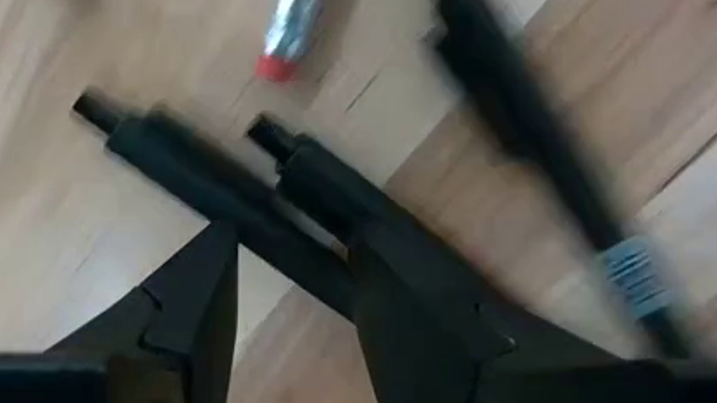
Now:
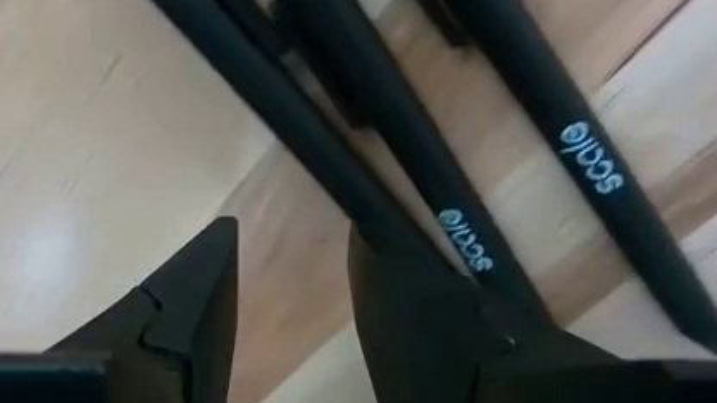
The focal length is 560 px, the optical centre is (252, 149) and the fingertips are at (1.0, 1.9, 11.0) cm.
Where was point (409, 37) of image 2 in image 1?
[450, 160]
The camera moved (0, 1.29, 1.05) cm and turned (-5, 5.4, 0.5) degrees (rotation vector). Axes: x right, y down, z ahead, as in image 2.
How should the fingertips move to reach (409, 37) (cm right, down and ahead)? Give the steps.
Match in image 1: (450, 160)
Lens distortion: small
Corrected for the turn = (450, 160) rotated by (5, -5.4, -0.5) degrees = (393, 110)
Disparity in y = 110 - 37 = 73 px
Pixels from centre = 110 - 149 = -39 px
Depth = (focal length * move down - pixels from centre * move ahead) / disparity = (560 * 1.29 - (-39) * 1.05) / 73 = (722.4 - (-40.95)) / 73 = 763.35 / 73 = 10.5 cm
Right of the camera = (x - centre x) * depth / focal length = (409 - 252) * 10.5 / 560 = 2.9 cm
Down from the camera = (y - centre y) * depth / focal length = (37 - 149) * 10.5 / 560 = -2.1 cm
From the fingertips = (right, down, depth) - fingertips = (2.9, -2.1, 10.5) - (1.0, 1.9, 11.0) = (1.9, -4.0, -0.5) cm
Is that point where the fingertips would close? no
